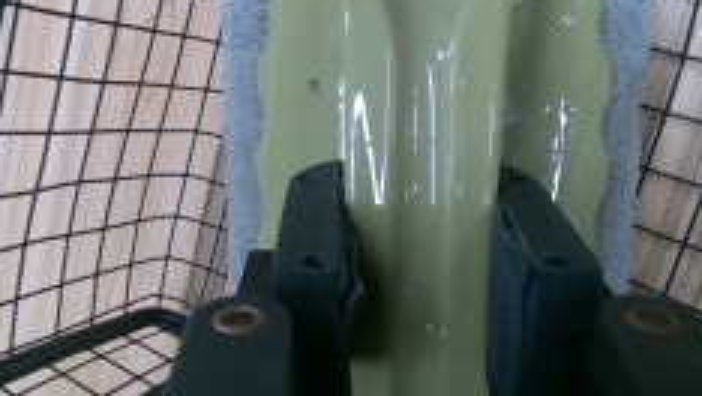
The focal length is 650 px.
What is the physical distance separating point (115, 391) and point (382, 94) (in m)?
0.18

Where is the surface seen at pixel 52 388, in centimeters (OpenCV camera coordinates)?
(-11.1, 7.0, 24.1)

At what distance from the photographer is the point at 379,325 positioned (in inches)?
3.52

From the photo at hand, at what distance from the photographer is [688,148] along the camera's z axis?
14.4 cm

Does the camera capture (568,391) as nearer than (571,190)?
Yes

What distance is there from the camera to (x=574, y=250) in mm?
79

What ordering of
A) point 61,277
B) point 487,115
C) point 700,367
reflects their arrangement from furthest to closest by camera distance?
point 61,277 → point 487,115 → point 700,367

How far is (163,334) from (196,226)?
38 millimetres

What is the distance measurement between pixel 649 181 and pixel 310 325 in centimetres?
10.4

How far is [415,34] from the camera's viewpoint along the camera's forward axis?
0.09 metres

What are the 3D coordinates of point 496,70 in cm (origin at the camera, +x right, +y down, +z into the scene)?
(1.9, -1.7, 8.5)

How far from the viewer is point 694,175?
14.4 cm

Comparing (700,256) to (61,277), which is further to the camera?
(61,277)

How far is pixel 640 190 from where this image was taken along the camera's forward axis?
0.491ft

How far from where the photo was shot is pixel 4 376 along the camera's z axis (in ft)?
0.49

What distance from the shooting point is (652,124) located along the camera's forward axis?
147mm

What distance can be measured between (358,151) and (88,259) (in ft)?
0.55

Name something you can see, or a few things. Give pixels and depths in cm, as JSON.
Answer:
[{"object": "yellow-green scrub brush", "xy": [436, 121], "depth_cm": 8.6}]
